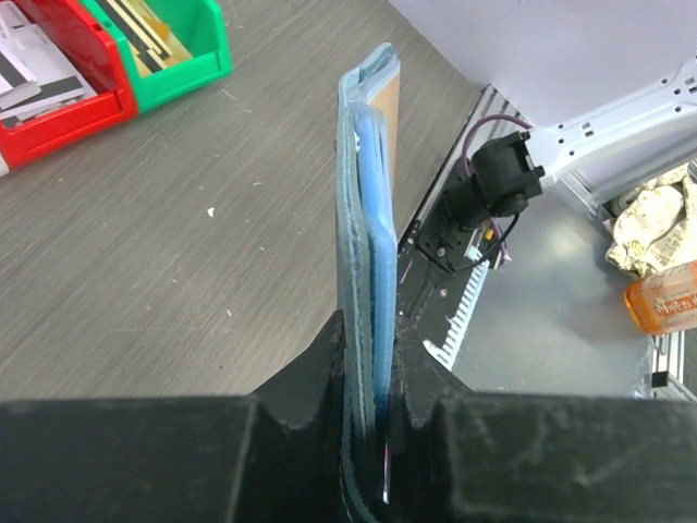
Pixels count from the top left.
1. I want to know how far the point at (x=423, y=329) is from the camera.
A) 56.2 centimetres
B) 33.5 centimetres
A
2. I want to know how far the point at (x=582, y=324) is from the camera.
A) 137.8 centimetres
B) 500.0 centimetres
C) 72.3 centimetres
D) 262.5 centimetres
C
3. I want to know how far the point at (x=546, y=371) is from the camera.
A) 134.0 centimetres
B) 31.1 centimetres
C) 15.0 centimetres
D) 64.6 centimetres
D
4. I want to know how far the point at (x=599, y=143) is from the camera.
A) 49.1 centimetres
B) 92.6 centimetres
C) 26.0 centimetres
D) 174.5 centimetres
A
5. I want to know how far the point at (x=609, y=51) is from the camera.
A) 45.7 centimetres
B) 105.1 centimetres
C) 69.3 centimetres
C
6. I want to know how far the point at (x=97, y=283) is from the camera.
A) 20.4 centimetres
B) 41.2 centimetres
B
